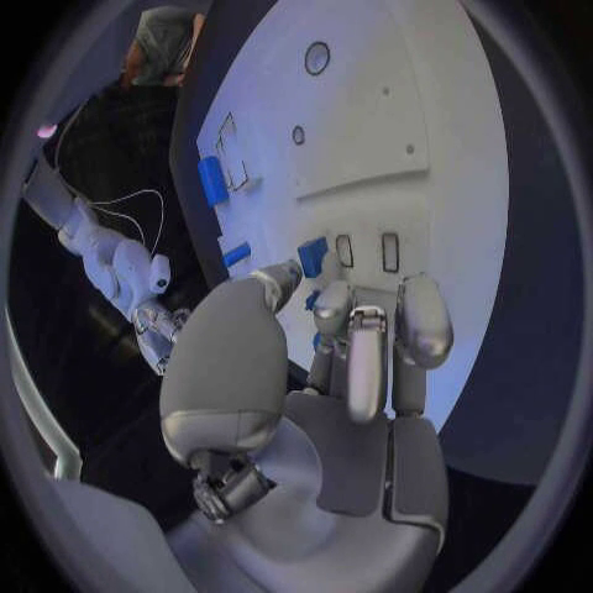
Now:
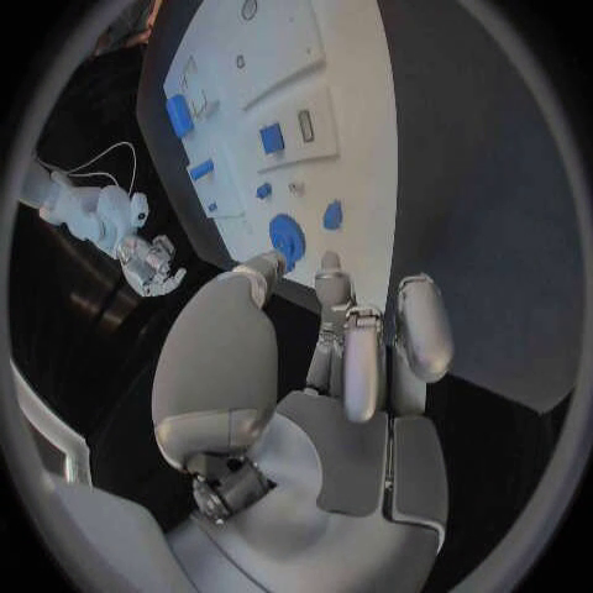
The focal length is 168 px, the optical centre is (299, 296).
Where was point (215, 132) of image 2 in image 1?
[256, 216]
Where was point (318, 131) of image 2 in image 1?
[404, 263]
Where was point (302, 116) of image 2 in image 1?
[385, 239]
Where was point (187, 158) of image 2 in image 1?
[219, 230]
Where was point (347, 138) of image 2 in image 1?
[439, 278]
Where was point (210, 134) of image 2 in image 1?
[250, 215]
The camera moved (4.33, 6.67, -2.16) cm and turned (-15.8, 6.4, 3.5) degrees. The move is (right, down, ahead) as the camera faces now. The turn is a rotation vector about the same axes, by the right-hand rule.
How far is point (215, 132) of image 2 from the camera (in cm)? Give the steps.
Same point in image 1: (256, 216)
Lens distortion: too large to triangulate
Depth ≈ 18.5 cm
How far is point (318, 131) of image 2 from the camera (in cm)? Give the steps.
Same point in image 1: (404, 263)
Lens distortion: too large to triangulate
Depth ≈ 12.2 cm
